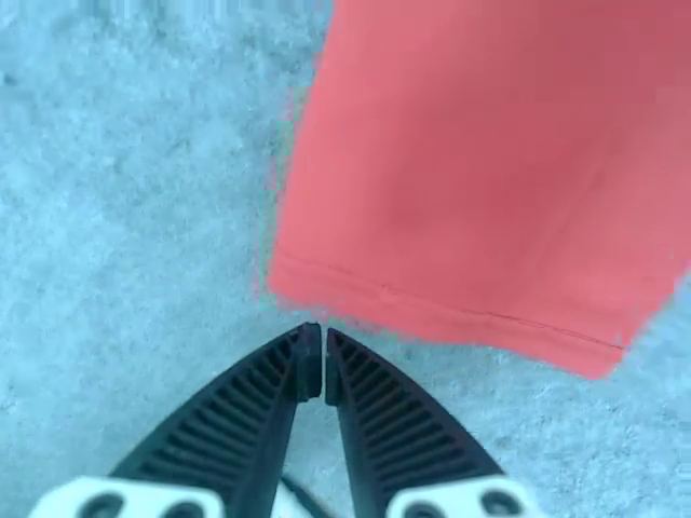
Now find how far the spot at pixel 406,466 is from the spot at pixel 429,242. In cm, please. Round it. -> roughly 12 centimeters
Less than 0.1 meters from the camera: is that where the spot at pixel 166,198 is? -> no
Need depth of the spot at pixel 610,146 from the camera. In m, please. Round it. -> roughly 0.19 meters
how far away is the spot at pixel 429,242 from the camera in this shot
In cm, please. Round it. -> roughly 20 centimeters
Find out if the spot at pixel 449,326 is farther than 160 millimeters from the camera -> yes
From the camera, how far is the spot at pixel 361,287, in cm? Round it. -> roughly 21 centimeters
